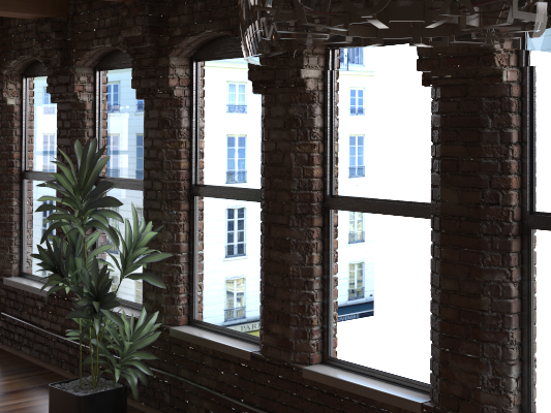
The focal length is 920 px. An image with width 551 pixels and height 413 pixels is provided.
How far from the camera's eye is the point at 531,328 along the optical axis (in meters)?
4.68

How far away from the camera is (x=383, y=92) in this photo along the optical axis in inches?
212

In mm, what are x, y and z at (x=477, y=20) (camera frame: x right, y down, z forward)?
(410, -378, 1831)

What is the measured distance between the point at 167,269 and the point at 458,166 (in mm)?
2872

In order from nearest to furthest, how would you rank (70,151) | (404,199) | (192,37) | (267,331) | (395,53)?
(395,53) < (404,199) < (267,331) < (192,37) < (70,151)

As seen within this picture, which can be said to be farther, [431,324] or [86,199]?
[86,199]

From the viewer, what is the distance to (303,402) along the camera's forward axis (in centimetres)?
579

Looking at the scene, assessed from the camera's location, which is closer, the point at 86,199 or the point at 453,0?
the point at 453,0

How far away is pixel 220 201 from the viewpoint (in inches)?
261

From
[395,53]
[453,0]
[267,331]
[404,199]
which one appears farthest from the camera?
[267,331]

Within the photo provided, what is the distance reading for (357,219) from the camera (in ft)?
18.3

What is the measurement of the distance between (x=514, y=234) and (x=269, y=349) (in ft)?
6.60

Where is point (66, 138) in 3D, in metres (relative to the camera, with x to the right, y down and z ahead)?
(-1.84, -0.60, 8.04)

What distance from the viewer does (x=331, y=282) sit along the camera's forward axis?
19.0 feet

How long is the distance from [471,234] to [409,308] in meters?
0.76

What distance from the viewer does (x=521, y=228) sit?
15.3ft

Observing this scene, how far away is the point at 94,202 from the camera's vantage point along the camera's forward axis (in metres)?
6.37

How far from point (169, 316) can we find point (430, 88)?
2901 mm

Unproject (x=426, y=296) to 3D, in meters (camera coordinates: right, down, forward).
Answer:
(0.84, 0.50, 5.20)

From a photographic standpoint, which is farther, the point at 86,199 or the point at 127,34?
the point at 127,34

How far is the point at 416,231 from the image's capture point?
5.23m

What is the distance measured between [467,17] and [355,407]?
12.9 feet

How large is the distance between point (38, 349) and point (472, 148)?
5284 millimetres
